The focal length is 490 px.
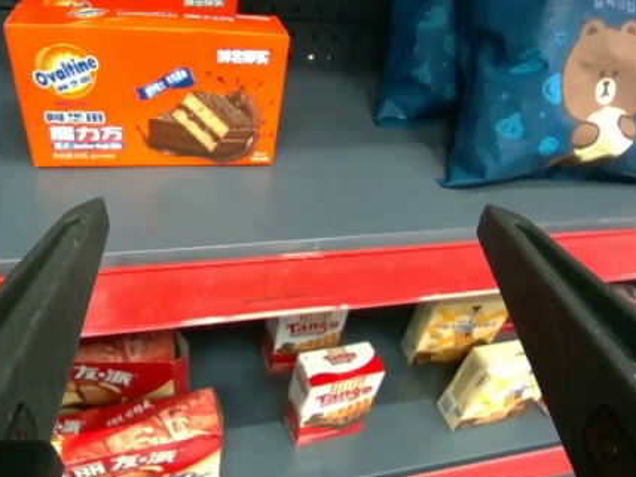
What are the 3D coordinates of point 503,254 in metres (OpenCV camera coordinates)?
(0.042, 0.004, 0.118)

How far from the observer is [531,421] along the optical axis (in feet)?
2.408

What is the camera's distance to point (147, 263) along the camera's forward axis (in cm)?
28.6

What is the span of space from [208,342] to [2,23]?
0.483 meters

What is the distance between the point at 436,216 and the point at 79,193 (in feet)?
0.825

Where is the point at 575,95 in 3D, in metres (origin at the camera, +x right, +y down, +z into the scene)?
(0.184, -0.103, 0.371)

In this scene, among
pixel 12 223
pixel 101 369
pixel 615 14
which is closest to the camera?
pixel 12 223

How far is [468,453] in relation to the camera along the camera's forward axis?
2.232ft

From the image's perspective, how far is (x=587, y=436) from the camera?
89 millimetres

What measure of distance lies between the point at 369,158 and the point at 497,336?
0.494m

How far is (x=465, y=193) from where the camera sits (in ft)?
1.291

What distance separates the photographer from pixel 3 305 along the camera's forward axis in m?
0.081

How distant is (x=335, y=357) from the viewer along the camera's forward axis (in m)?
0.599

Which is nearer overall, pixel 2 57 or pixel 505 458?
pixel 2 57

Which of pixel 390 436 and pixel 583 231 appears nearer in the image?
pixel 583 231

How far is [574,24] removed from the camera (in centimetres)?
35.9

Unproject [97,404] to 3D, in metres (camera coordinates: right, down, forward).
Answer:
(-0.275, 0.208, 0.583)

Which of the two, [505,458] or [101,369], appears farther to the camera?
[505,458]

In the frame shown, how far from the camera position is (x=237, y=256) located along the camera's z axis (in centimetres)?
30.5

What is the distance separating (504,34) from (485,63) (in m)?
0.024

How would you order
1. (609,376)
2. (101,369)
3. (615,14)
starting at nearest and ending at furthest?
(609,376) → (615,14) → (101,369)

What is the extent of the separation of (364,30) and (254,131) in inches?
10.46
